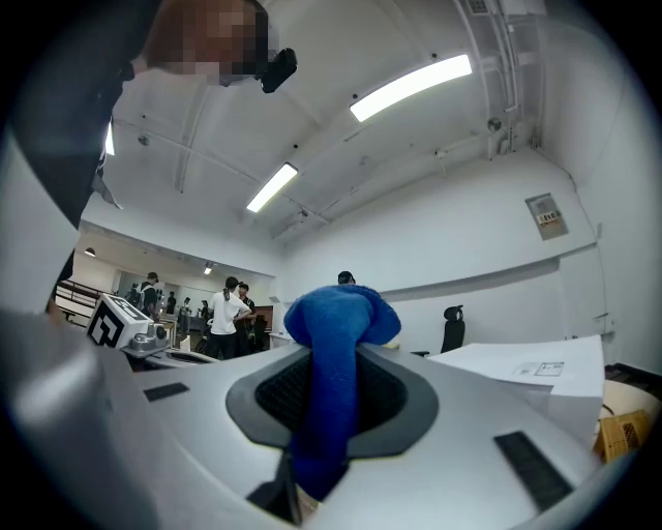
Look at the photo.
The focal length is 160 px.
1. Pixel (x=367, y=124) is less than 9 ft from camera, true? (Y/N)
Y
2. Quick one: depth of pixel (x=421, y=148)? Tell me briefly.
Looks like 5.5 ft.
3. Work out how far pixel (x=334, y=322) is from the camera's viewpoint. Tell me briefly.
Maybe 0.3 ft.
